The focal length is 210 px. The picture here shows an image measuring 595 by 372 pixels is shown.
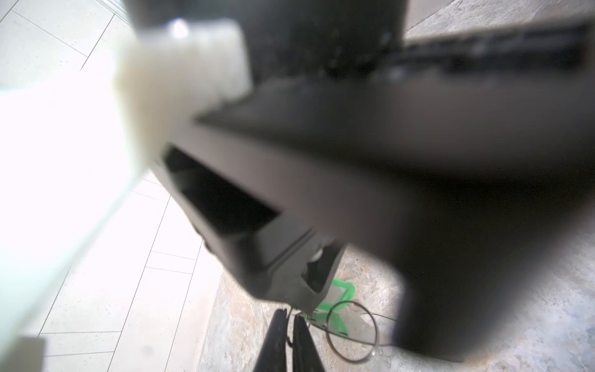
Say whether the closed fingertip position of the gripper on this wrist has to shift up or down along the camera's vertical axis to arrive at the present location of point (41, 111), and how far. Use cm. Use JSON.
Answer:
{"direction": "up", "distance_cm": 22.3}

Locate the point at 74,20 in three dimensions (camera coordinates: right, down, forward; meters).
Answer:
(-0.498, -0.390, 0.490)

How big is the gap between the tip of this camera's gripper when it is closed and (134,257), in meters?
0.572

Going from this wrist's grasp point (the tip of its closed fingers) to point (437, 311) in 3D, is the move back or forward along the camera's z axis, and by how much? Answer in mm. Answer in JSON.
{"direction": "back", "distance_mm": 70}

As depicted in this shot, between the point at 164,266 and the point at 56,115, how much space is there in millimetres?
395

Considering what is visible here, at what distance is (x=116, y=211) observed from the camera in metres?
0.501

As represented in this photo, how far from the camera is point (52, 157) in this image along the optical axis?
1.449ft

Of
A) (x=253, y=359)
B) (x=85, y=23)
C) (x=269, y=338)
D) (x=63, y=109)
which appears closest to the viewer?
(x=269, y=338)

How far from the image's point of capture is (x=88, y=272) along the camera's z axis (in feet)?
1.497

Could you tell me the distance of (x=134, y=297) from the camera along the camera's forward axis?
506 millimetres

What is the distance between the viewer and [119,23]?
546 millimetres

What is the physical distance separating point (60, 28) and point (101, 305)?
23.35 inches

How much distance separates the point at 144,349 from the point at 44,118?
0.534 meters

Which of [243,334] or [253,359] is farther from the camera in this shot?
[243,334]

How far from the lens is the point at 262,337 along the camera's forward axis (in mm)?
422

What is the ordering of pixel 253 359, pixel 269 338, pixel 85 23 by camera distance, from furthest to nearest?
pixel 85 23 > pixel 253 359 > pixel 269 338

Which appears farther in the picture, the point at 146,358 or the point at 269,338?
the point at 146,358

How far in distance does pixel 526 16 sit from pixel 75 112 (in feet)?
2.707

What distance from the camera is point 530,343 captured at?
190mm

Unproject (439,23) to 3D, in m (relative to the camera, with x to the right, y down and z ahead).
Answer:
(0.273, -0.290, 0.372)

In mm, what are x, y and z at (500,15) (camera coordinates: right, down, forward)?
(311, -248, 305)

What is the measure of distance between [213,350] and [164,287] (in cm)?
19.9

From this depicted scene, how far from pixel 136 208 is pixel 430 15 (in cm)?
75.0

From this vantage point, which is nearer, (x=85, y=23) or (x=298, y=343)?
(x=298, y=343)

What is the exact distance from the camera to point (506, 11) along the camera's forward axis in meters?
0.300

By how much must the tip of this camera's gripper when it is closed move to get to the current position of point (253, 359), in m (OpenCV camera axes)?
(-0.068, 0.256, 0.328)

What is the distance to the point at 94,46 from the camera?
50.8 cm
